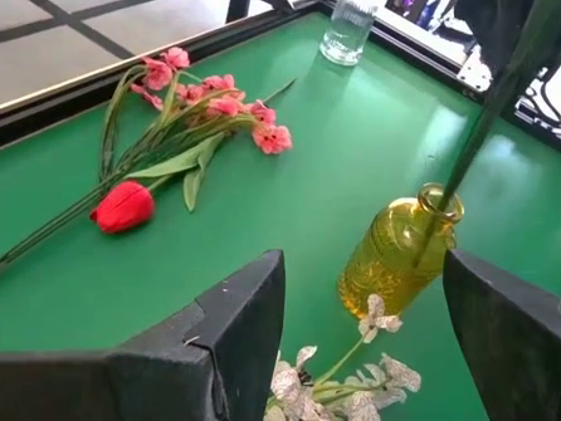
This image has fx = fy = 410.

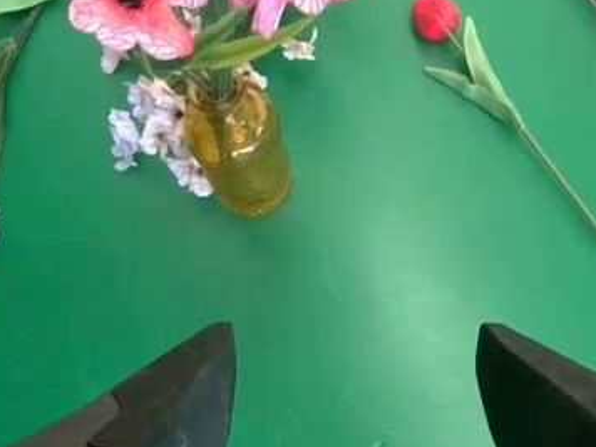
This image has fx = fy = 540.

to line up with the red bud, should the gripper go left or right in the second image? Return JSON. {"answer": "right"}
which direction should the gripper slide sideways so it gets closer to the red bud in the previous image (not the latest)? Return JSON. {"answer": "left"}
